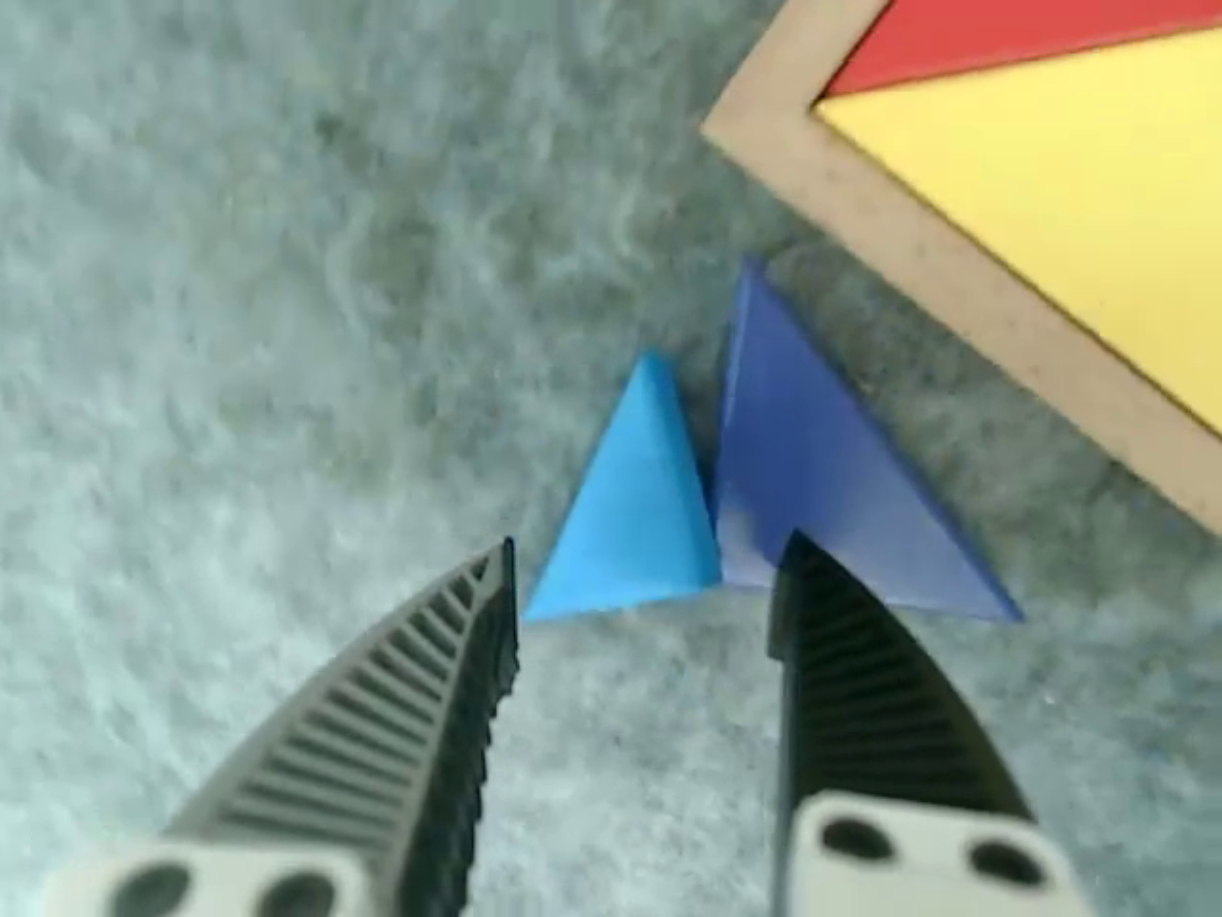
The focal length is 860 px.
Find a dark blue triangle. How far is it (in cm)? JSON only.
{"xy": [820, 476], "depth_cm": 12.8}
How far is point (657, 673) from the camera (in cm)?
14.8
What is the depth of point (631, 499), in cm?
12.9
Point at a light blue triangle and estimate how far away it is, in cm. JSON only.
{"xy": [634, 518], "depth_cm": 13.0}
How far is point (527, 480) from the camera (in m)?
0.138
